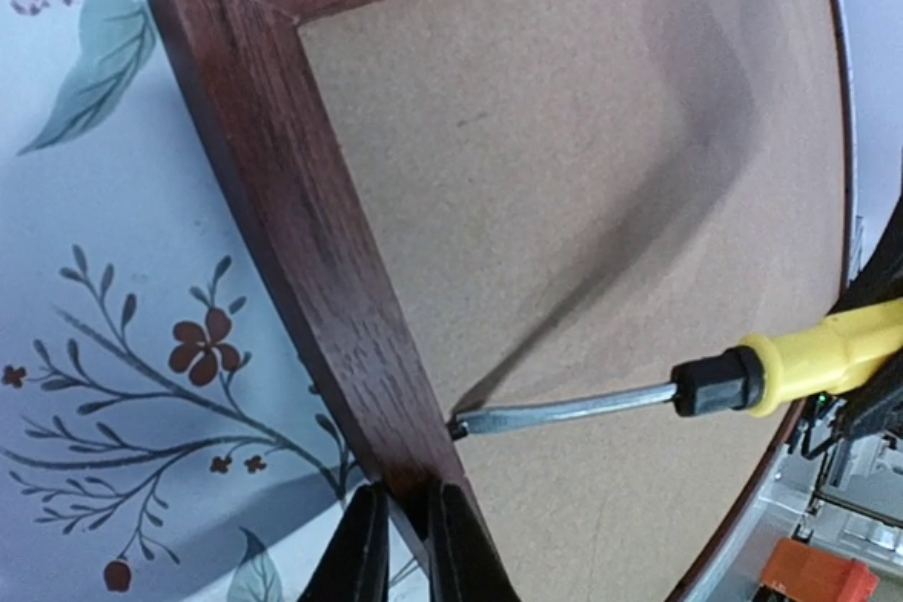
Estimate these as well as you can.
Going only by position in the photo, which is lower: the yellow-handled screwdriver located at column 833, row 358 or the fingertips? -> In the photo, the fingertips appear lower than the yellow-handled screwdriver located at column 833, row 358.
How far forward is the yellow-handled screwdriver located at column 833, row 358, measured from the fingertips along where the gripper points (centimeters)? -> 0.6 cm along the approach axis.
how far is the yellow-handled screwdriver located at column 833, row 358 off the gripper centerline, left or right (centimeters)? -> That's 9.5 cm right.
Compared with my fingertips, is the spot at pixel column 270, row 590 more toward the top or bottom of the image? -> The spot at pixel column 270, row 590 is closer to the bottom edge than the fingertips.
